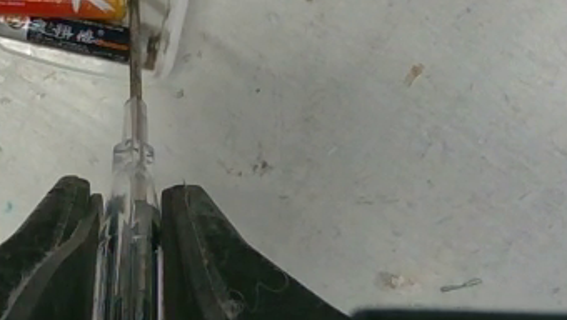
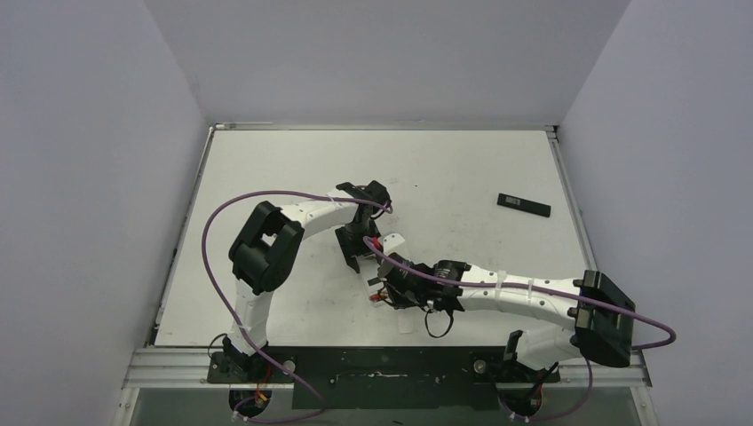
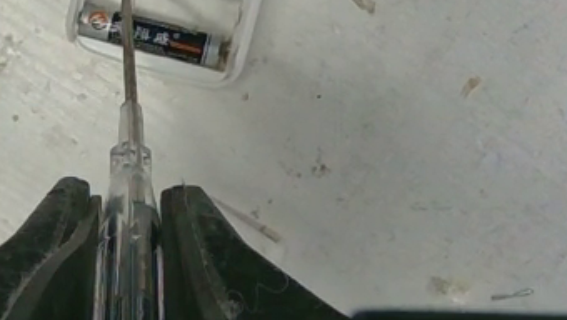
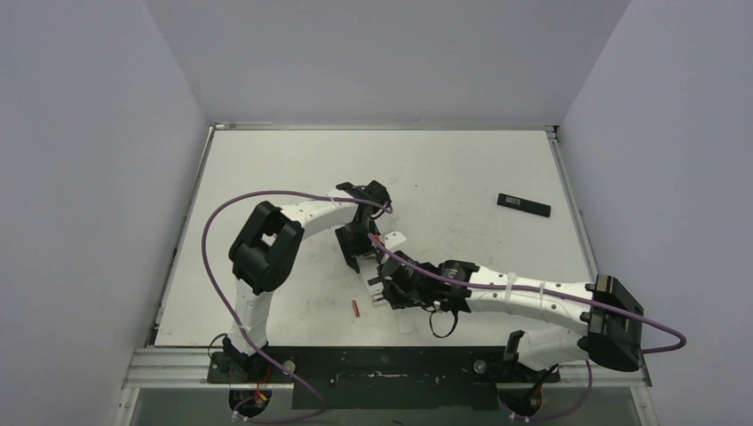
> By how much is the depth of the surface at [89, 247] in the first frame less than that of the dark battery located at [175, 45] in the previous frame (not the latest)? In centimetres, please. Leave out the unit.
10.7
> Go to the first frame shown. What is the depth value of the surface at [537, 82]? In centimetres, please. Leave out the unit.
22.5
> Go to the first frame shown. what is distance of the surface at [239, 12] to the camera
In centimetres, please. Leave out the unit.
20.7
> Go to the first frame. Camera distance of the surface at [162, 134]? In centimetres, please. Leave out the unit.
21.6
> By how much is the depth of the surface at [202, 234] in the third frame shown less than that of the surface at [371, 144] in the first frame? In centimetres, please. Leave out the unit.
11.7
